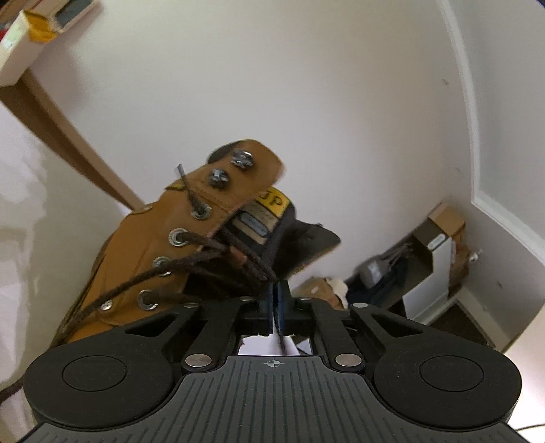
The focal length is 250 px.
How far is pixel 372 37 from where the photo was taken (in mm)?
1277

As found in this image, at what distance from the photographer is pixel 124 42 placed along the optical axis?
94.8cm

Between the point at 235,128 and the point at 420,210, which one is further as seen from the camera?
the point at 420,210

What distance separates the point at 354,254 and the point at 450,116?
1.607 metres

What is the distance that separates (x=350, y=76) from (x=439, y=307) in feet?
10.789

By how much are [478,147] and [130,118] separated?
2.650 m

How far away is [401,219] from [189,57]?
7.414 ft

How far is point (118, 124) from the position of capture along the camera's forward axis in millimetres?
1218

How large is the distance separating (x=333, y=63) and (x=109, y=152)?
59.28 inches

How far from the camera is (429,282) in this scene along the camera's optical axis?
8.099 ft

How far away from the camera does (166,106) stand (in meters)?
1.263

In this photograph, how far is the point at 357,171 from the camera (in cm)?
187.0

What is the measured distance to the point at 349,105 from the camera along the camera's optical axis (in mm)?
1552

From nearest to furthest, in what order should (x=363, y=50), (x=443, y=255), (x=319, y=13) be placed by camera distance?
(x=319, y=13) < (x=363, y=50) < (x=443, y=255)

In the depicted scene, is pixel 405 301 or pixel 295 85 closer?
pixel 295 85

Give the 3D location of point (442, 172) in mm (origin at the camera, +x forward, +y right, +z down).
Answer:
(2103, 1674, -522)

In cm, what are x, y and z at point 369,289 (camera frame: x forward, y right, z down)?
(249.7, 99.9, 66.5)

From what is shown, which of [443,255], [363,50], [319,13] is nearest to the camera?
[319,13]

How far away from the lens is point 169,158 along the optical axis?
4.735ft

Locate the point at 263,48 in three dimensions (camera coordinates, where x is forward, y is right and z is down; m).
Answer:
(1.220, -0.060, -1.022)

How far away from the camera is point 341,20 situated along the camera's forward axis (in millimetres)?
1187

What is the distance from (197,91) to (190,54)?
0.767 feet

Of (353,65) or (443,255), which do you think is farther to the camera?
(443,255)
